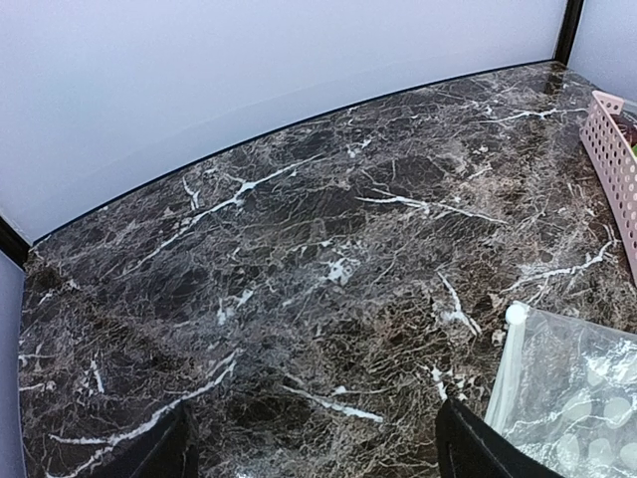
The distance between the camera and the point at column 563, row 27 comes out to 53.1 cm.
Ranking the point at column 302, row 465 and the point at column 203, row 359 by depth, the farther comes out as the point at column 203, row 359.
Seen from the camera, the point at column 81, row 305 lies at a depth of 33.0 cm.
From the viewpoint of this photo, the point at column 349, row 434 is 23.1 cm away.
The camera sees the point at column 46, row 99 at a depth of 31.3 cm.
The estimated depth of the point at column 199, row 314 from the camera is 30.9 cm.
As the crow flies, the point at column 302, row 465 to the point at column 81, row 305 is 29.7 cm.
